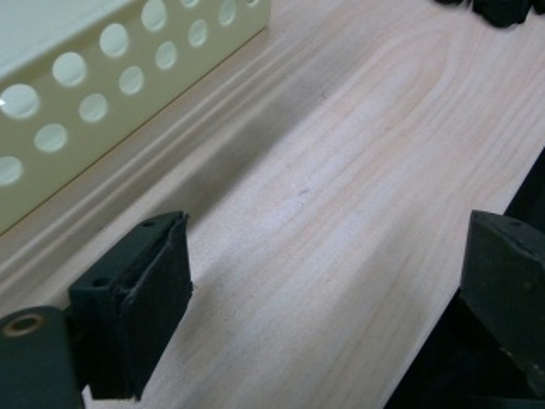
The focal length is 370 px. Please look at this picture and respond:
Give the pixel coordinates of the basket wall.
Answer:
(63, 103)

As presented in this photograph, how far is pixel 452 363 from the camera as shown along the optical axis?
0.668 feet

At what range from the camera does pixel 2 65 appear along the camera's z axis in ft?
0.290

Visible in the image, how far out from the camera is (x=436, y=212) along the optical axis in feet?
0.414

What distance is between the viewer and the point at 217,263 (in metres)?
0.117

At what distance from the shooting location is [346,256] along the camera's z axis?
119mm

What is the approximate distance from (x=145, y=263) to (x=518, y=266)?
0.074 m

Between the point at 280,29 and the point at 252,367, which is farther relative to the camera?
the point at 280,29

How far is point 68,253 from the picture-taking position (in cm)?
11.8

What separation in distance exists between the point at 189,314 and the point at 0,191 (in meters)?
0.064

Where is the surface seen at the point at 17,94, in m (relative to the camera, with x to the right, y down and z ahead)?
(-0.062, -0.027, 0.094)

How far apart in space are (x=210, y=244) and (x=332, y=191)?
46mm

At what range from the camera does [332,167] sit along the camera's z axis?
5.27 inches

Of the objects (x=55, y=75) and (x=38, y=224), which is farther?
(x=38, y=224)

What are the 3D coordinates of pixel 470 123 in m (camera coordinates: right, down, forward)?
(0.080, -0.033, 0.144)

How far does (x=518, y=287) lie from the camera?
0.232 ft

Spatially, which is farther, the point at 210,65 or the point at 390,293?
the point at 210,65

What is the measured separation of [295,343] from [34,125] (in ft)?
0.309
